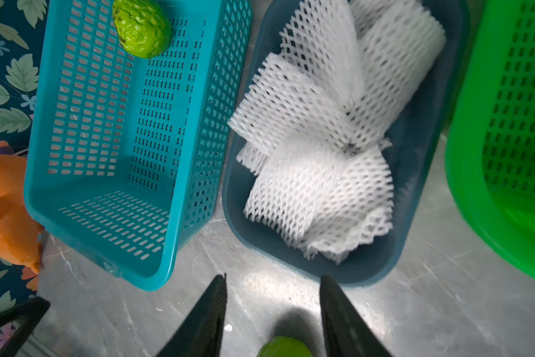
Query: do i go right to grab the fruit at (140, 20)? (Y/N)
Result: N.
Query: If you want to line up with the dark blue plastic tub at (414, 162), is it a left or a right move?
Result: Right.
Query: By how much should the gripper move forward to bring its tips level with the fruit at (140, 20)?
Result: Approx. 10.4 in.
Query: how much do we shift the wrist sideways to center the fingers on the teal basket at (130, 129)
Result: 9.5 in to the left.
